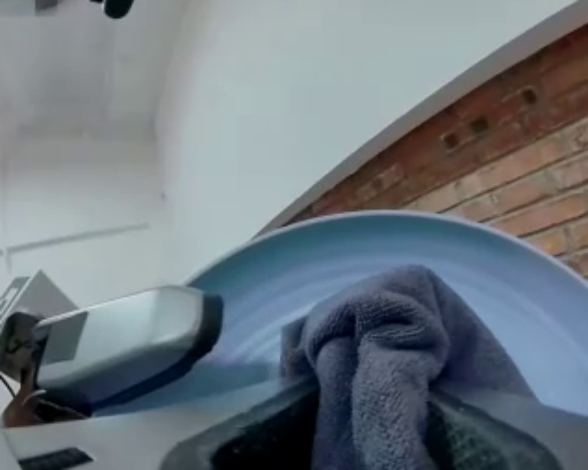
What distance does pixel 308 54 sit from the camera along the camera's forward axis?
2.521ft

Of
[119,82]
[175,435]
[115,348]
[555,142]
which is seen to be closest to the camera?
[175,435]

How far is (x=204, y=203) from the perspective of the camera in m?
1.807

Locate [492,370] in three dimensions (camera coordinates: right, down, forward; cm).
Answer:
(7.6, 5.6, 8.7)

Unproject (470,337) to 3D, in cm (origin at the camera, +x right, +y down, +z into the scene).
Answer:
(6.8, 4.1, 9.2)

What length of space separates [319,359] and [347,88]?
0.716 meters

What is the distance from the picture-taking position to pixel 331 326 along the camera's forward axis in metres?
0.096

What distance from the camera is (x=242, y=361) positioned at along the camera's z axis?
13.2 centimetres

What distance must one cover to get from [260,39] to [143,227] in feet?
8.434

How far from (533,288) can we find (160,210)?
3409mm

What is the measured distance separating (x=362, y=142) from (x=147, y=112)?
3168 mm

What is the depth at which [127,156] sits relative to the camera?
9.983 ft

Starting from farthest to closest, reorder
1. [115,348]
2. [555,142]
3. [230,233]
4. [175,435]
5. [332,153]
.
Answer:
1. [230,233]
2. [332,153]
3. [555,142]
4. [115,348]
5. [175,435]

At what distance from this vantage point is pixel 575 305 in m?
0.084

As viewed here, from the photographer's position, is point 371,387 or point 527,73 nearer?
point 371,387

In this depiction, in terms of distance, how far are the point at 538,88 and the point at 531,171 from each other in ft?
0.600

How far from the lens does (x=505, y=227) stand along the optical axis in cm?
51.7

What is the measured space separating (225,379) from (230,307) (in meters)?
0.035

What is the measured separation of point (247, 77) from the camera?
1107 mm

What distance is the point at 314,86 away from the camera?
0.769m

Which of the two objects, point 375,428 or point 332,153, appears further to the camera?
point 332,153

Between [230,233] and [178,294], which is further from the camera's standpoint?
[230,233]

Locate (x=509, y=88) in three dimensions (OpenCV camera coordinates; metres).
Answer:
(0.452, -0.328, 0.452)
